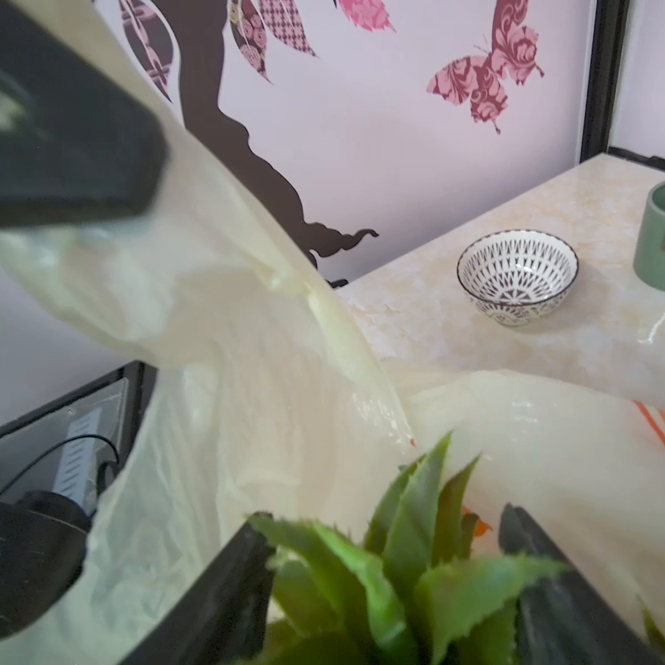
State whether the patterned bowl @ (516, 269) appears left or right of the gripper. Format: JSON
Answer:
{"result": "right"}
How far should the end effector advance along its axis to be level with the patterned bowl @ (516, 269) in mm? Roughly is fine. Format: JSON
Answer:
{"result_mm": 339}
